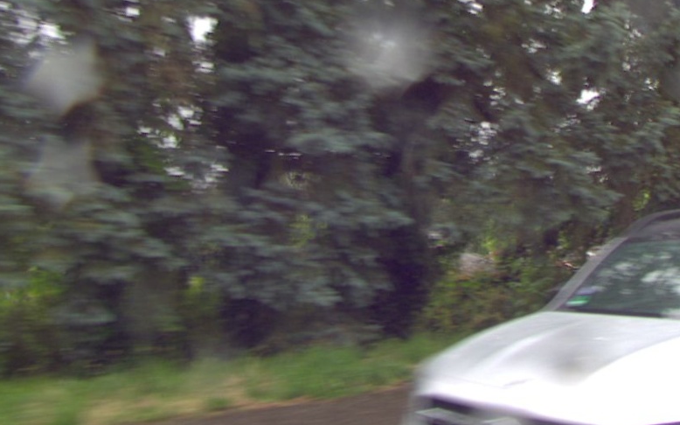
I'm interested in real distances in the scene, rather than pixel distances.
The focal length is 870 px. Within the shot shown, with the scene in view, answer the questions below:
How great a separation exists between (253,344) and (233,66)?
263 cm

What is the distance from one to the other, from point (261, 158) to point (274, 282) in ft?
4.76

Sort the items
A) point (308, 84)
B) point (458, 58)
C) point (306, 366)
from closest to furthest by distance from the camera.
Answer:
point (306, 366)
point (308, 84)
point (458, 58)

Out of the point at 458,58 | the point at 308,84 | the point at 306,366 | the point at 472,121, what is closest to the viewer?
the point at 306,366

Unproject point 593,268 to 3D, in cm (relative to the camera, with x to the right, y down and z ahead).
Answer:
(141, 30, 482)

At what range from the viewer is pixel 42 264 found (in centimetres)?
663

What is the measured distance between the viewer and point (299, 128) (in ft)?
26.5

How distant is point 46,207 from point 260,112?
7.41ft

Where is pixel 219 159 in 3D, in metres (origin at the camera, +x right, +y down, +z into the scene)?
(-1.33, -0.56, 9.61)

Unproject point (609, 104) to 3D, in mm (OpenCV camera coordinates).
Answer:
(3763, -1441, 12107)

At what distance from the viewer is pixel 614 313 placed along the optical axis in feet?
13.8

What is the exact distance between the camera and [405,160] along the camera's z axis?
31.6 feet

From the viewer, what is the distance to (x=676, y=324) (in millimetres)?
3819

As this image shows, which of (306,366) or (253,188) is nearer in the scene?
(306,366)

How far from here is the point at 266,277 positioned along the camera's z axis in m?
8.19

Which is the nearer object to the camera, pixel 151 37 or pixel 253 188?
pixel 151 37

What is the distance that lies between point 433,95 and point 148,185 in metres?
4.11

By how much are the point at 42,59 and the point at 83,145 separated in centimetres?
161

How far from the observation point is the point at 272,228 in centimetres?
853

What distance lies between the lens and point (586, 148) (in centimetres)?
902

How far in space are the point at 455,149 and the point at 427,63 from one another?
1.18 meters

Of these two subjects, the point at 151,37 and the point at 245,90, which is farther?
the point at 245,90

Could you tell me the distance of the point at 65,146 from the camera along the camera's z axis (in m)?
7.89
